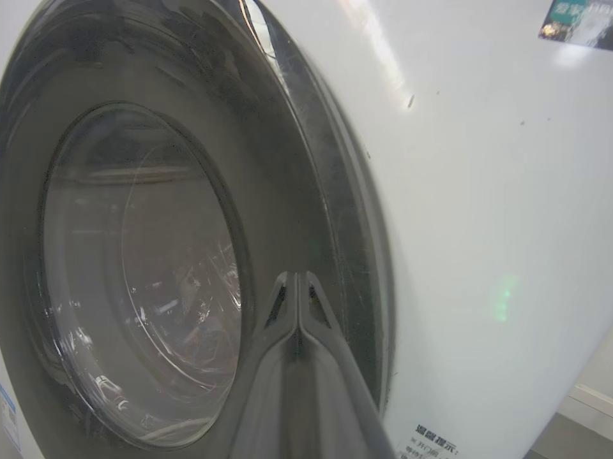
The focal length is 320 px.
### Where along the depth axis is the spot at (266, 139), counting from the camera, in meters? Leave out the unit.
0.118

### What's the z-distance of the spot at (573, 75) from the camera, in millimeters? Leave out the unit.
106

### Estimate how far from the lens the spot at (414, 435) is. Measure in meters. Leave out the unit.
0.136

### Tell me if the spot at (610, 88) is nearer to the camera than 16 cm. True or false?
True

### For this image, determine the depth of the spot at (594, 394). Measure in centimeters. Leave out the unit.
73.9

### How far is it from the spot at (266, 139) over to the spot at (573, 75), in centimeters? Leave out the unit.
10.6

